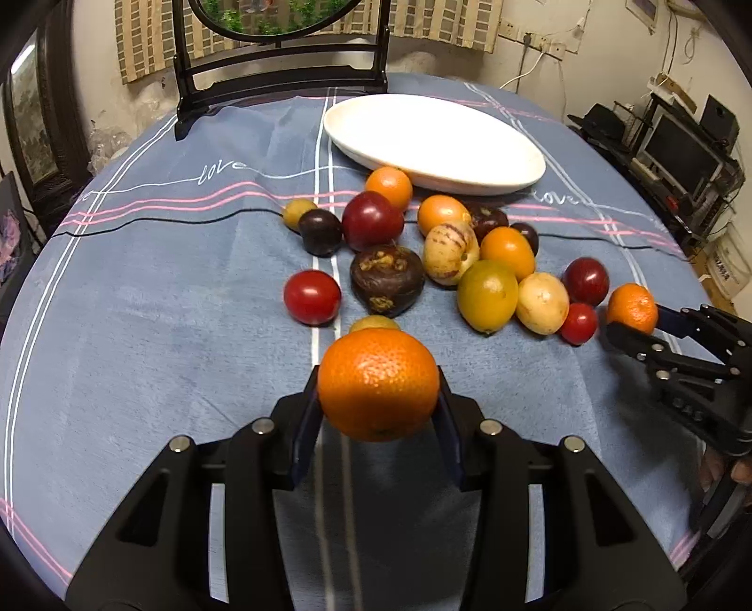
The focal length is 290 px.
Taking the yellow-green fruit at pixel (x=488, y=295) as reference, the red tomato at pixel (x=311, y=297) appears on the left side in the photo.
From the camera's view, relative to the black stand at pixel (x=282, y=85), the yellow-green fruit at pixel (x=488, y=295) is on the right.
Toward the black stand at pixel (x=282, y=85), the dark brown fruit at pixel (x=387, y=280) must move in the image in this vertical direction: up.
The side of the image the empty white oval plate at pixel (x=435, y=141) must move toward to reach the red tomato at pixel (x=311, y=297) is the left.
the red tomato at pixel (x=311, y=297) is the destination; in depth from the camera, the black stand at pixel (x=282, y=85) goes closer
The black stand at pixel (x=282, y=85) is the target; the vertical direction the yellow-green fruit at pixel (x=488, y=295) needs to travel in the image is up.
